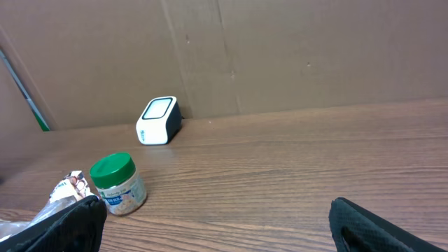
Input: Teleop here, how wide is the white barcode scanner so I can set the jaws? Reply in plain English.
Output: For the white barcode scanner, the width is 120 mm.
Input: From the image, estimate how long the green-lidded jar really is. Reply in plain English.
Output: The longest visible dimension of the green-lidded jar is 100 mm.
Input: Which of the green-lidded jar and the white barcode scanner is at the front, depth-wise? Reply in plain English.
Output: In the comparison between the green-lidded jar and the white barcode scanner, the closer to the camera is the green-lidded jar.
